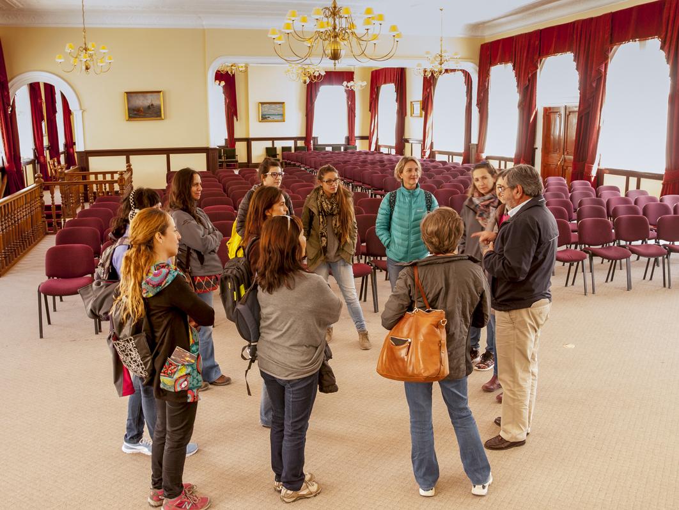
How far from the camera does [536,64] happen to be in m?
14.7

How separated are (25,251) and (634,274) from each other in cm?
876

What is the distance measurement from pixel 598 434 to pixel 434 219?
6.53 ft

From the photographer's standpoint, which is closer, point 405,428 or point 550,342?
point 405,428

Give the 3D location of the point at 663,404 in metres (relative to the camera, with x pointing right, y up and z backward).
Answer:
(2.24, -1.03, -4.13)

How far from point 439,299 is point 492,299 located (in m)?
0.80

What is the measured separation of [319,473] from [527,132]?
1362cm

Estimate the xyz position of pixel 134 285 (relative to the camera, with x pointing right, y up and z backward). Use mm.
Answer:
(-875, -128, -2561)

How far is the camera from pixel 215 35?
15.5 m

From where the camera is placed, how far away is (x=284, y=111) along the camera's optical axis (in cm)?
2488

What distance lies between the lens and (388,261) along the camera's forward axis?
5199 mm

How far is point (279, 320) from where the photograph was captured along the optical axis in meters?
2.74

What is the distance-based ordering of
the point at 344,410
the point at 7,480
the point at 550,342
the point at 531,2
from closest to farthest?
the point at 7,480 → the point at 344,410 → the point at 550,342 → the point at 531,2

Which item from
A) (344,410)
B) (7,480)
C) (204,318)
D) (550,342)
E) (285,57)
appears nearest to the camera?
(204,318)

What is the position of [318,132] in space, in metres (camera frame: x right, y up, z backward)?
(-0.93, 5.35, -26.12)

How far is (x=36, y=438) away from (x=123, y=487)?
92cm

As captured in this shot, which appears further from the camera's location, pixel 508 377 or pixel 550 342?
pixel 550 342

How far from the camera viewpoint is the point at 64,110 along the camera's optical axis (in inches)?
862

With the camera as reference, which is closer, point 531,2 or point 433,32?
point 531,2

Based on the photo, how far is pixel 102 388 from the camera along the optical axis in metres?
4.46

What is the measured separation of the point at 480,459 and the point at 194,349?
1528 millimetres

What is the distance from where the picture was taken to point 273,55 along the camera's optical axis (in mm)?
15891

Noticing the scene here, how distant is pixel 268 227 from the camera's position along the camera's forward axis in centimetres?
265
